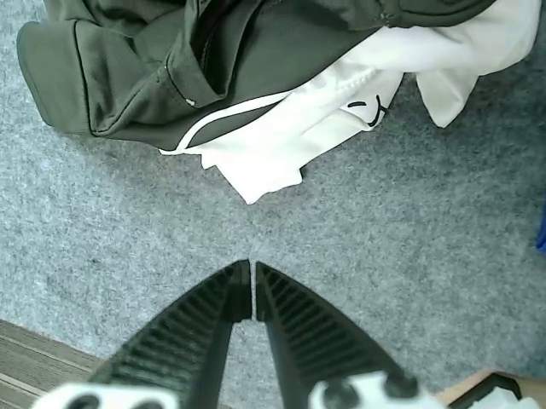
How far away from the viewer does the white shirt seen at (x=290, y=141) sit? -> Approx. 0.217 m.
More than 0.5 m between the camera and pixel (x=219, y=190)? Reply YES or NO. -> NO.
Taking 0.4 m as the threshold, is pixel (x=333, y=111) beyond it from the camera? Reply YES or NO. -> NO.
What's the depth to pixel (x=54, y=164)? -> Approx. 0.283 m.
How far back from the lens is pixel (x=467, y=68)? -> Approx. 0.182 m.
